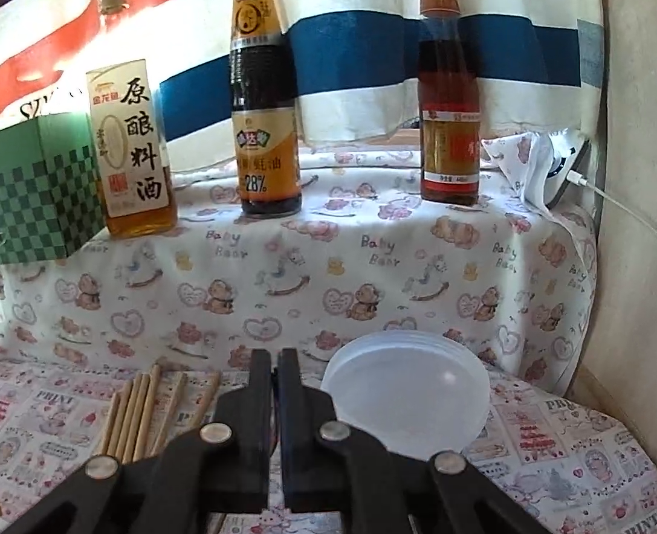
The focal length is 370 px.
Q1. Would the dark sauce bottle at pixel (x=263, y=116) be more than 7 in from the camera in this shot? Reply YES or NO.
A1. YES

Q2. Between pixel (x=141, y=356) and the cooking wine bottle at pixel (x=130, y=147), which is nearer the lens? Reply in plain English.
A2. Pretty sure it's the cooking wine bottle at pixel (x=130, y=147).

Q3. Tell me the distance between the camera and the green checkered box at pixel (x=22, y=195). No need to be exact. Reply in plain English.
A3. Maybe 9 in.

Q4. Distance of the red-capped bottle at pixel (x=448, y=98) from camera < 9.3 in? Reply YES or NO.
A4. NO

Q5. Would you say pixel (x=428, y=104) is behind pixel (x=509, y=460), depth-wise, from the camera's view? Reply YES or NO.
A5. YES

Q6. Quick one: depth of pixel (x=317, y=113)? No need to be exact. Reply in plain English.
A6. Approximately 11 in.

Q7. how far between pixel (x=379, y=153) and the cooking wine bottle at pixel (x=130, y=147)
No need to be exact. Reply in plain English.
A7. 11 in or so.

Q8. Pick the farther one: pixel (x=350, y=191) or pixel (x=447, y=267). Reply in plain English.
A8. Looks like pixel (x=350, y=191).

